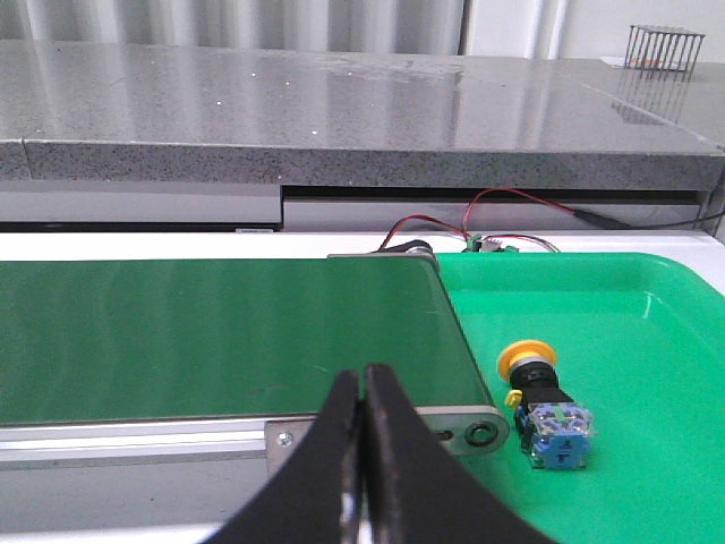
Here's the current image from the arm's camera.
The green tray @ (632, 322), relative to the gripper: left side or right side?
right
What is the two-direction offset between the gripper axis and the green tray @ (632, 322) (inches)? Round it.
8 right, then 5 down
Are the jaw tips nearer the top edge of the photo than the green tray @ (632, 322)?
no
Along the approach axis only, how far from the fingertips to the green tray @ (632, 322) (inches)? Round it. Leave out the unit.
12
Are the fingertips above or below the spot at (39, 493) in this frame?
above
